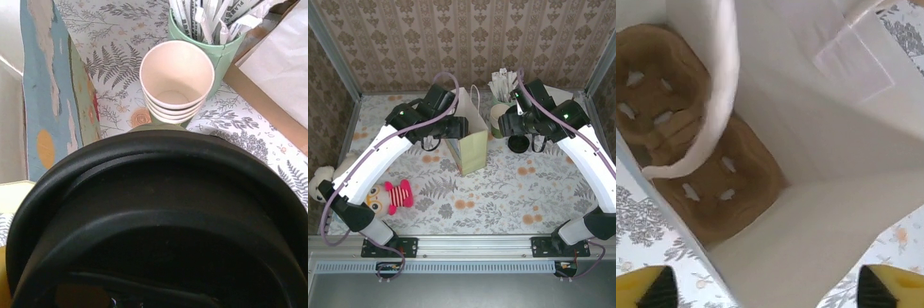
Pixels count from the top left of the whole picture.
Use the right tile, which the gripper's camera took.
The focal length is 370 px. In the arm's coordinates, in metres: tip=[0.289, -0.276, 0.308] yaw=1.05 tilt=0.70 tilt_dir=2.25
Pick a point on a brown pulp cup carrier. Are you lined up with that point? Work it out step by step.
Brown pulp cup carrier: at (676, 132)
Spot straight below the gripper: (682, 235)
Offset right in the picture ~ -0.011 m
Offset up in the picture ~ 0.093 m
Picture right, in the arm's axes = (cos(yaw), sin(yaw)) = (cos(1.05), sin(1.05)) = (0.498, 0.867)
Picture up, in the arm's axes = (-sin(yaw), cos(yaw)) = (-0.867, 0.498)
Move = offset right * picture right + offset up * picture up = -0.011 * (0.498, 0.867) + 0.093 * (-0.867, 0.498) = (-0.086, 0.037) m
New position = tip + move = (0.289, -0.276) + (-0.086, 0.037) = (0.203, -0.239) m
Length of the move = sqrt((-0.086)**2 + 0.037**2) = 0.094 m
Lined up (within 0.02 m)? 0.094 >= 0.02, so no
